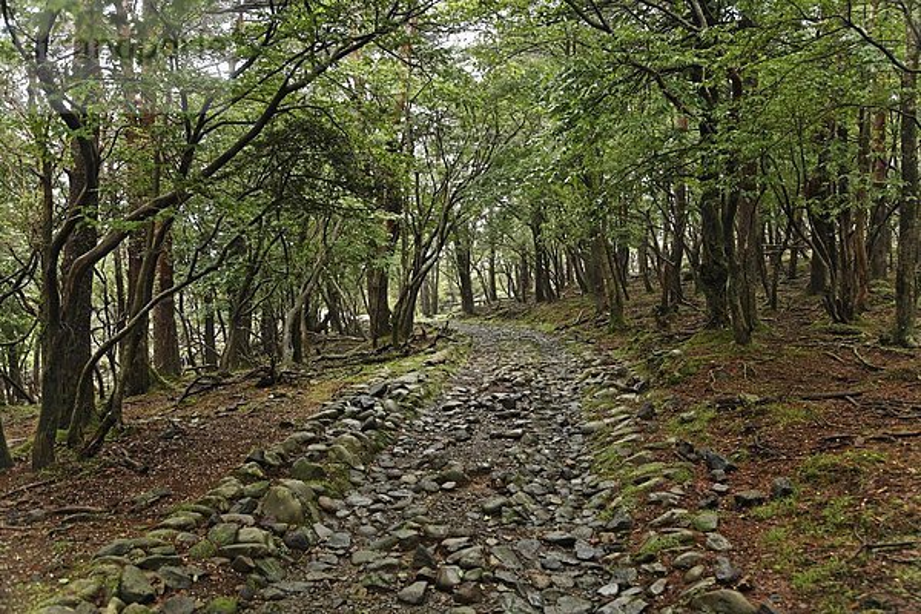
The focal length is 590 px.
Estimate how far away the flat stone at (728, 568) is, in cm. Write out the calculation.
Endpoints: (725, 556), (725, 584)
Actual size ~ 20.1 cm
Apparent size = 584 - 556 = 28 px
Distance from the camera = focal length * actual size / apparent size = 590 * 20.1 / 28 = 423.5 cm
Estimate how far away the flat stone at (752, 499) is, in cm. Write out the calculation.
Endpoints: (733, 500), (766, 496)
Actual size ~ 29.1 cm
Apparent size = sqrt((766 - 733)**2 + (500 - 496)**2) = 33 px
Distance from the camera = focal length * actual size / apparent size = 590 * 29.1 / 33 = 520.3 cm
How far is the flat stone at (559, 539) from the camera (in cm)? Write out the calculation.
Endpoints: (543, 536), (576, 540)
Actual size ~ 30.0 cm
Apparent size = sqrt((576 - 543)**2 + (540 - 536)**2) = 33 px
Distance from the camera = focal length * actual size / apparent size = 590 * 30.0 / 33 = 536.4 cm
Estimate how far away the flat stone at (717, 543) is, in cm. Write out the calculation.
Endpoints: (705, 544), (732, 544)
Actual size ~ 21.1 cm
Apparent size = 732 - 705 = 27 px
Distance from the camera = focal length * actual size / apparent size = 590 * 21.1 / 27 = 461.1 cm
